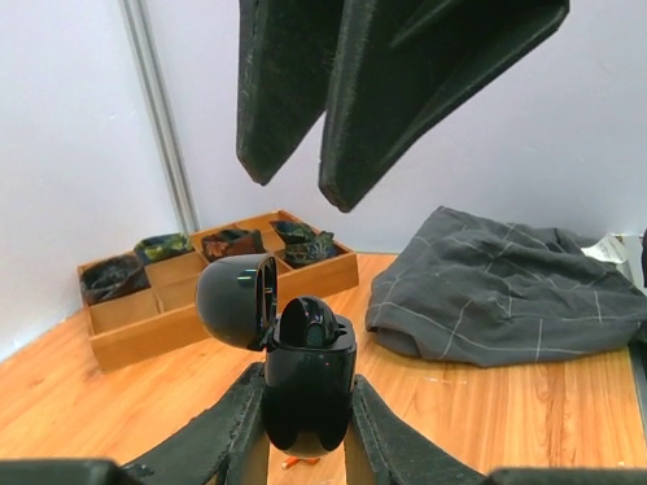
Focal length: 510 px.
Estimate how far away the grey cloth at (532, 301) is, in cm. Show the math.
True size: about 27.6 cm
Endpoints: (382, 273), (644, 322)
Size in the image = sqrt((644 - 382)^2 + (322 - 273)^2) = 267 px
Distance from the camera = focal length * true size / size in the image = 510 * 27.6 / 267 = 52.7 cm
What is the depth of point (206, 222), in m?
0.994
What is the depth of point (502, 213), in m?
0.767
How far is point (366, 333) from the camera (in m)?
0.590
